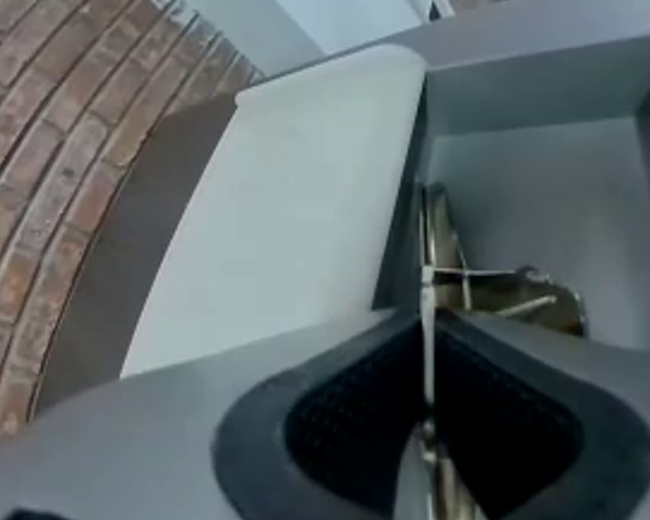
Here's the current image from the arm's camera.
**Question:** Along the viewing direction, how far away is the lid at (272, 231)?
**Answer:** 16.5 centimeters

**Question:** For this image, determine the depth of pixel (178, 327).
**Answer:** 18.6 centimeters

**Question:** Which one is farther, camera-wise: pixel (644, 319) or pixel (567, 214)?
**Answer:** Pixel (567, 214)

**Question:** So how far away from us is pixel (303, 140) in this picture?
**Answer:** 17.3 centimeters

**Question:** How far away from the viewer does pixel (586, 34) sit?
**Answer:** 15.5 centimeters

